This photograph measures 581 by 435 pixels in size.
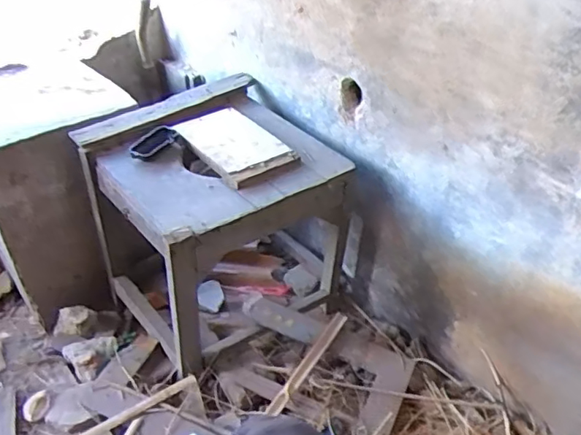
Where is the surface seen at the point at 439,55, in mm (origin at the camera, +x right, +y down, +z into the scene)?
(253, -276, 965)

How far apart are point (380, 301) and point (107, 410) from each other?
0.644 metres

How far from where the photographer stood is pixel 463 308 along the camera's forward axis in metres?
1.147

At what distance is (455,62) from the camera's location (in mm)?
945

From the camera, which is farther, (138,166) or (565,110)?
(138,166)

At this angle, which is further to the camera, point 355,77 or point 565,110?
point 355,77

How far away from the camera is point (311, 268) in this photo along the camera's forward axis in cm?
147.2

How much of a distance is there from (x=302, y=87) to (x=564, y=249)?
64.6cm

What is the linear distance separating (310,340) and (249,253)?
13.38 inches

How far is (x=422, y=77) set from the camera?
3.343ft

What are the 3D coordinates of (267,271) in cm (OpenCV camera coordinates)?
(-6.1, 14.8, 154.2)

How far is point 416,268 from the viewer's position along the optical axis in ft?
3.964

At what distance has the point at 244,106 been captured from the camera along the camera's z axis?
4.509 ft

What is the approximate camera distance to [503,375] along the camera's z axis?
1.158 m

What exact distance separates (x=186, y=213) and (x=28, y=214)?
46.4 cm

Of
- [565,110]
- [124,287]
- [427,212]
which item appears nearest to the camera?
[565,110]

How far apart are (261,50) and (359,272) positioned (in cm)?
59.1

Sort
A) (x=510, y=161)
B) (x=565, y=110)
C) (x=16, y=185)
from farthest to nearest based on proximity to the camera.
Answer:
(x=16, y=185)
(x=510, y=161)
(x=565, y=110)

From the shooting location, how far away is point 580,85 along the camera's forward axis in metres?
0.806

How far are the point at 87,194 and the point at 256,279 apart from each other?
0.499 meters

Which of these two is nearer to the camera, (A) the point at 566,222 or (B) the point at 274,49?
(A) the point at 566,222

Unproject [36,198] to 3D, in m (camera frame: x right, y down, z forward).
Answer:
(-0.572, -0.042, 1.278)

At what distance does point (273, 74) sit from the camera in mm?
1346
